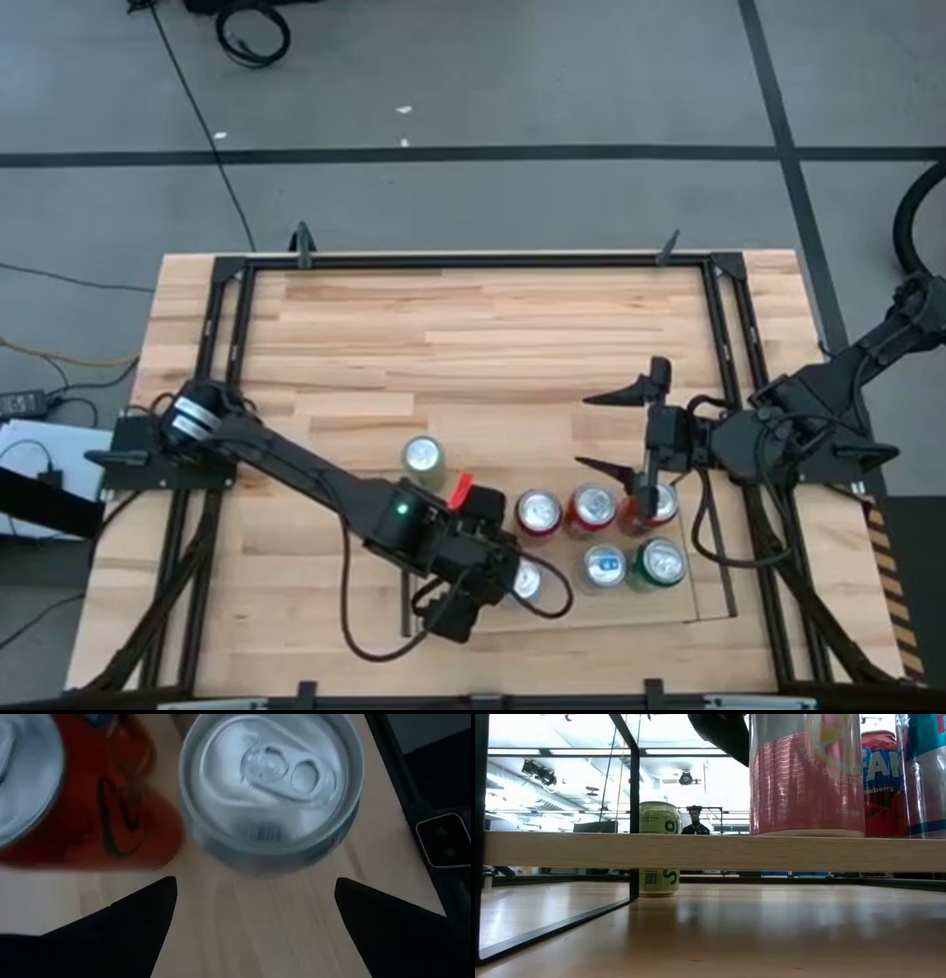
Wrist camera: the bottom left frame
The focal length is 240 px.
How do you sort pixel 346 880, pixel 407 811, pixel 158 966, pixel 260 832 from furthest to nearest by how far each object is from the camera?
pixel 407 811 > pixel 158 966 > pixel 346 880 > pixel 260 832

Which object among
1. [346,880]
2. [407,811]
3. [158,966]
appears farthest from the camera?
[407,811]

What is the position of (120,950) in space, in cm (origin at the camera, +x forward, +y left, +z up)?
(6.4, 3.2, -2.8)

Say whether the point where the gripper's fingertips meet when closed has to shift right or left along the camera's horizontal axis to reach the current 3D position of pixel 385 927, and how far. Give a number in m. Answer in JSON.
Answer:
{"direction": "right", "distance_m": 0.038}

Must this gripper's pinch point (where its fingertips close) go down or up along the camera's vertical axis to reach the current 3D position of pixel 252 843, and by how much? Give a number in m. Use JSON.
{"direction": "up", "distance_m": 0.021}

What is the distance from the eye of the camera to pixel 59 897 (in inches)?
9.55

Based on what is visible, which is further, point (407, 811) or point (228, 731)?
point (407, 811)

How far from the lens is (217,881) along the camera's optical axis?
7.46 inches

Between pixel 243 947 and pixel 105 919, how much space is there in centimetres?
13.5

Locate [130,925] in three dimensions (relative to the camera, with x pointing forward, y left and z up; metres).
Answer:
(0.068, 0.031, -0.023)

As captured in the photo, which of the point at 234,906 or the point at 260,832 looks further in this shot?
the point at 234,906

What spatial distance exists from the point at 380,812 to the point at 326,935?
0.430 feet

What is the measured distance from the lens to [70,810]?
0.265ft

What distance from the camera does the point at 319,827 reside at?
7.8 centimetres

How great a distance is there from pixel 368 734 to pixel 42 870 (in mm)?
279

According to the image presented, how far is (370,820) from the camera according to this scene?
0.746 feet

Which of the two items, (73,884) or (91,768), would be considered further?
(73,884)

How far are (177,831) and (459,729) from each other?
28.3cm

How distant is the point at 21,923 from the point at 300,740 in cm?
31.5

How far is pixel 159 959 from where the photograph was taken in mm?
184

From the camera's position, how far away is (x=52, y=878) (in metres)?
0.246

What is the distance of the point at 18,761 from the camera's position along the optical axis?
0.077 m

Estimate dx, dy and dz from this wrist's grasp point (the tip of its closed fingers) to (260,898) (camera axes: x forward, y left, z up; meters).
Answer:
(0.076, -0.008, -0.020)

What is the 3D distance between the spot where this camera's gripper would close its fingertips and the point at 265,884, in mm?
80

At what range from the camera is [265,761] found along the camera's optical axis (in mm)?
78

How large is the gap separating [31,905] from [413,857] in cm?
38.3

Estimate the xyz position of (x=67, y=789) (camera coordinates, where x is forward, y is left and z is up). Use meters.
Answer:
(0.078, 0.056, 0.020)
